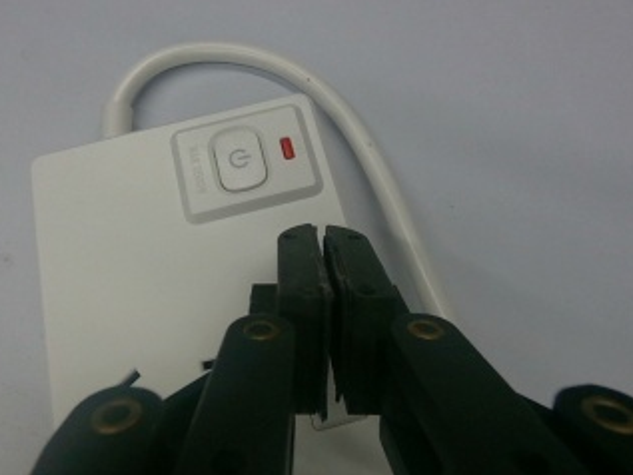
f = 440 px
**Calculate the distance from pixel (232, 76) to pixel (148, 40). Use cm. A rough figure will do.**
Close to 4 cm.

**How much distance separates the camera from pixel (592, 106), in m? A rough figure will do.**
Roughly 0.16 m from the viewpoint.

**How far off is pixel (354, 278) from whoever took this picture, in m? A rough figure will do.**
0.08 m from the camera.

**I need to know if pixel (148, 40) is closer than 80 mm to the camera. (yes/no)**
no

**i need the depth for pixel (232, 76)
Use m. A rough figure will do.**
Approximately 0.15 m.

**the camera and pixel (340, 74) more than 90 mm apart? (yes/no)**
yes

